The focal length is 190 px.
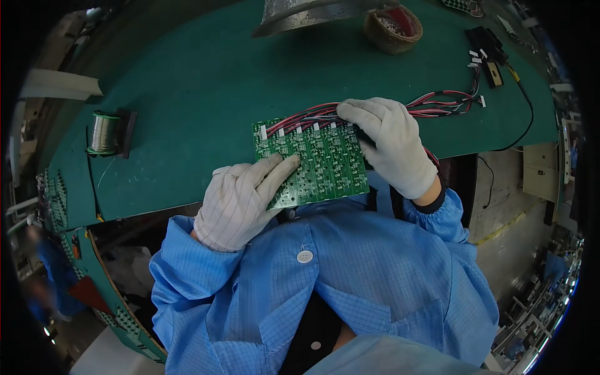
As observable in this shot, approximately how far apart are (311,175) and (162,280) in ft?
0.909

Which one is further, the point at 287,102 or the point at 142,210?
the point at 142,210

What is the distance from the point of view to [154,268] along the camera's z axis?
21.9cm

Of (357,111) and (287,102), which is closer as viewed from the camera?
(357,111)

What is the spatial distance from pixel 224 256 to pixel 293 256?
87 millimetres

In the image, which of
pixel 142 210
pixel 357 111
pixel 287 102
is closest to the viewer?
pixel 357 111

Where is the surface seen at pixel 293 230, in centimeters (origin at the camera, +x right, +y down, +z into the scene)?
(-0.5, 6.0, 27.6)

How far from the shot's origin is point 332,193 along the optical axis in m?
0.239

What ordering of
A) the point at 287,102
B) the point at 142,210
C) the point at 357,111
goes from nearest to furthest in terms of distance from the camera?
1. the point at 357,111
2. the point at 287,102
3. the point at 142,210

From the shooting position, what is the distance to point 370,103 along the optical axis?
0.663ft

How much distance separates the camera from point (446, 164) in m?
0.801

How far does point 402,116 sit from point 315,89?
12.7 centimetres

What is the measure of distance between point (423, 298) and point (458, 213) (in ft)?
0.504

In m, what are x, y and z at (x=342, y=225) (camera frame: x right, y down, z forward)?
(0.065, 0.052, 0.268)

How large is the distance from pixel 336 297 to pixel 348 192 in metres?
0.127

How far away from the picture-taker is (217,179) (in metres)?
0.205

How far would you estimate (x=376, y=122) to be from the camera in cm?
19.3

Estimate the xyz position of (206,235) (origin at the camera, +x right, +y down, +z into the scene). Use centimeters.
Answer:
(-11.4, 5.8, 21.9)

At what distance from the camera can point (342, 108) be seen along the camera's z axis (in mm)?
217

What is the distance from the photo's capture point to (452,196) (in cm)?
24.1

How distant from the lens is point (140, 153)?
0.271 metres

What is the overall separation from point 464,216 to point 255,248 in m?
1.004
